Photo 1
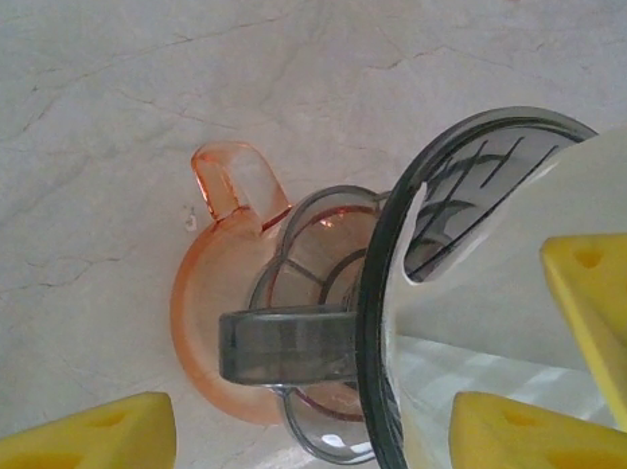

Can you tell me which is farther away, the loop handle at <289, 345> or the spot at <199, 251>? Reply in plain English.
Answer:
the spot at <199, 251>
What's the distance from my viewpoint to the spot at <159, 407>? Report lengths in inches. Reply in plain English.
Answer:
Estimated at 3.3 inches.
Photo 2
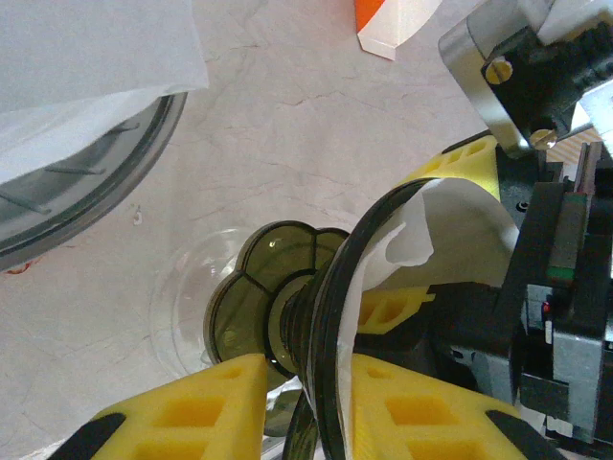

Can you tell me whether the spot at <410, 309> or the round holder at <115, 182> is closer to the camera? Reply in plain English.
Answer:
The round holder at <115, 182> sits closer.
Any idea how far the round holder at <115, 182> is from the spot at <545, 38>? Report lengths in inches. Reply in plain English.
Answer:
Estimated: 3.8 inches.
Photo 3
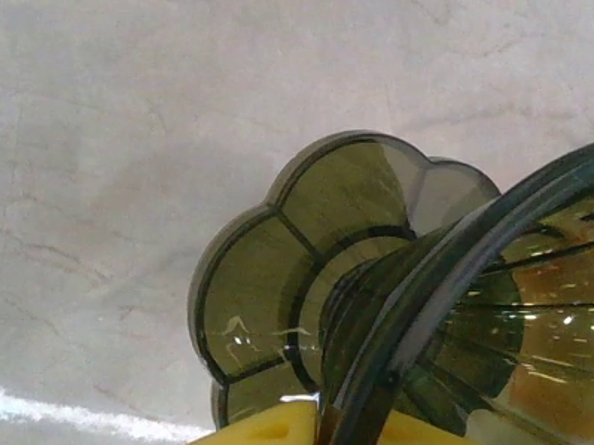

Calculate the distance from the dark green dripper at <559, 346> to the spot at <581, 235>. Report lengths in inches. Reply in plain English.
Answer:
I get 1.2 inches.
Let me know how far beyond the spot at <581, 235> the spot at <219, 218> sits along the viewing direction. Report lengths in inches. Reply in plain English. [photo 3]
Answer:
Around 3.5 inches, I think.
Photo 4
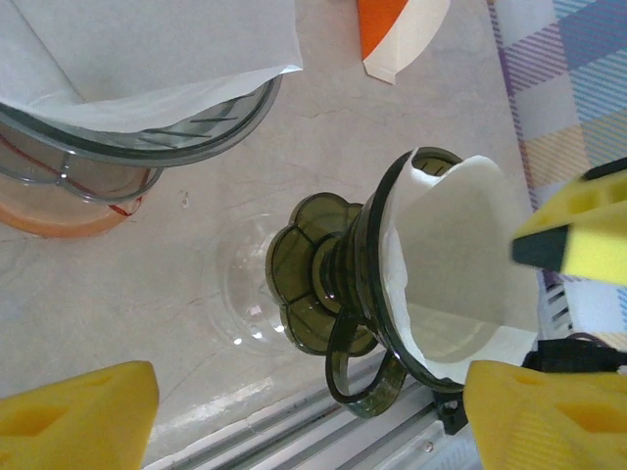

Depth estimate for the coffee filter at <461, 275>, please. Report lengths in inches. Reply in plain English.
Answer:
It's roughly 8.0 inches from the lens.
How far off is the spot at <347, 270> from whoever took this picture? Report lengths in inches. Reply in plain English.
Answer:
Somewhere near 6.5 inches.
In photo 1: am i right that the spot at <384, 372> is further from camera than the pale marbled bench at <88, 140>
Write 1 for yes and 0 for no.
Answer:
0
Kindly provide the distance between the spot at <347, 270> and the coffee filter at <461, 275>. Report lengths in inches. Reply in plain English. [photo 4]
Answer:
Around 2.9 inches, point to point.
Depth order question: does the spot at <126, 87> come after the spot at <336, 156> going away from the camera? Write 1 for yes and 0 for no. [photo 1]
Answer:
0
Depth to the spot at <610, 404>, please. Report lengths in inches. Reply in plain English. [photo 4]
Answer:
I'd say 2.7 inches.
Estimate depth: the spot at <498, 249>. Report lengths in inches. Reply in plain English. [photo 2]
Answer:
The depth is 5.6 inches.
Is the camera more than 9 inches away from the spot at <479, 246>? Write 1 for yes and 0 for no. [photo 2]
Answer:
0
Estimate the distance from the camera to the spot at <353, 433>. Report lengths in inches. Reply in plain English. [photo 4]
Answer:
13.4 inches.
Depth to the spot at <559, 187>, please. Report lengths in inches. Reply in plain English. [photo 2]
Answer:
Depth: 4.7 inches.
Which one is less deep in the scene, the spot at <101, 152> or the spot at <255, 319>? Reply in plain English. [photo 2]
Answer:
The spot at <101, 152> is closest.
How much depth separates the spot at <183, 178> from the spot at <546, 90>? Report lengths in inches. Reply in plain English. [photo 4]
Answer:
Estimated 15.1 inches.
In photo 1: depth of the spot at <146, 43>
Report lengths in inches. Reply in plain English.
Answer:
It's about 9.8 inches away.
